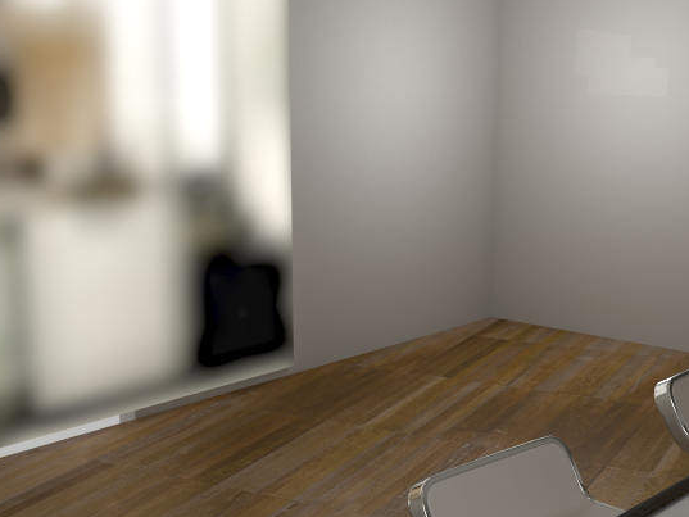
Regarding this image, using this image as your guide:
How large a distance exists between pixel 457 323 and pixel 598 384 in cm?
132

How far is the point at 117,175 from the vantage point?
4.71 metres

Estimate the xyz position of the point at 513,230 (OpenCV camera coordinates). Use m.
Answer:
(0.98, -0.16, 6.72)

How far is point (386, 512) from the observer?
12.8 ft

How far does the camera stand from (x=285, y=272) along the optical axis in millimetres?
5515

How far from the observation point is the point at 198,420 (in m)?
4.93

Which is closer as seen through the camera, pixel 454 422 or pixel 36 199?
pixel 36 199

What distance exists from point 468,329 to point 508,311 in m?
0.35

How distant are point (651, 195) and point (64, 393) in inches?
128

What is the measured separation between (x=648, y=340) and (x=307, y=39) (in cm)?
246

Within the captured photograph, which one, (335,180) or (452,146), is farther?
(452,146)

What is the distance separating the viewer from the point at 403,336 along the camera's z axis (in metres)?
6.29

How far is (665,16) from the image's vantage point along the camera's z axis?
5.94 meters

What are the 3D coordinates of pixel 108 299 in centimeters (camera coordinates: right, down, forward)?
(-99, 17, 475)

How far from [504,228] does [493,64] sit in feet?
3.09

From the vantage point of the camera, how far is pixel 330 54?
5609 mm

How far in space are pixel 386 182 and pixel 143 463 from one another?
2.27 m

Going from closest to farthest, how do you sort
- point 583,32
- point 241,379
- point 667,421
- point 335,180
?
point 667,421
point 241,379
point 335,180
point 583,32

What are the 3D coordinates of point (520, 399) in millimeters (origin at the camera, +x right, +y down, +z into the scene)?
(806, 649, 5231)

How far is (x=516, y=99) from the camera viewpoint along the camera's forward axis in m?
6.60

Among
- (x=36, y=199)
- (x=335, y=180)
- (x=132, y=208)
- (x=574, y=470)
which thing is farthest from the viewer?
(x=335, y=180)

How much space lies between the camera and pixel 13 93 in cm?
432

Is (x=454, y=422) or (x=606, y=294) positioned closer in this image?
(x=454, y=422)
